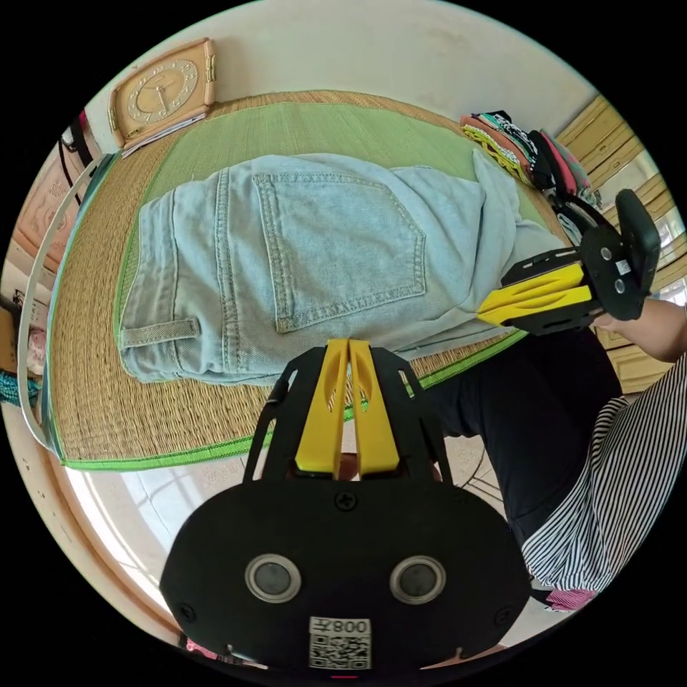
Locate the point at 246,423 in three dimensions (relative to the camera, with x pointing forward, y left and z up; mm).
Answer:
(181, 100, -74)

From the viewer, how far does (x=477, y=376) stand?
1.029ft

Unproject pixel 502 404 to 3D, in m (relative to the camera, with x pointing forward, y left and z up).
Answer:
(0.260, -0.252, -0.089)

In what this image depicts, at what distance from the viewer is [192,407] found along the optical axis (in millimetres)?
171

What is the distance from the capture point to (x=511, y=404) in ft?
0.803

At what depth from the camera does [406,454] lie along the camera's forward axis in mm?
65

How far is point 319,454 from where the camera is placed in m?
0.064

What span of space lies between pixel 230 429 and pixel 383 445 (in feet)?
0.581

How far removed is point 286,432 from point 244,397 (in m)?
0.139

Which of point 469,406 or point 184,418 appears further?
point 469,406

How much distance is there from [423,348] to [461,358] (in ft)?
0.208

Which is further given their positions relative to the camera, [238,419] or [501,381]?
[501,381]

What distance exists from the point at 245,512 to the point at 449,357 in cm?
25.1

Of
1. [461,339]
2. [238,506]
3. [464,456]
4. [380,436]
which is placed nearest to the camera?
[238,506]

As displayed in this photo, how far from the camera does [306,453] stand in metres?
0.064

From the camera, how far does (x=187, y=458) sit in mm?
159

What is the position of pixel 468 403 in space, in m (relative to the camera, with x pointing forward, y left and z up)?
(0.328, -0.229, -0.101)

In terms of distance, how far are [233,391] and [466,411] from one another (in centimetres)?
38.7

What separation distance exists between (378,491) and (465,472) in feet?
3.940

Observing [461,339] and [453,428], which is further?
[453,428]

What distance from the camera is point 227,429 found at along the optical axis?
0.176 m

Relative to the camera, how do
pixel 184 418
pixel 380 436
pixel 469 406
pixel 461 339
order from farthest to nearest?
1. pixel 469 406
2. pixel 461 339
3. pixel 184 418
4. pixel 380 436

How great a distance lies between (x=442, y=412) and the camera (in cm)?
39.2
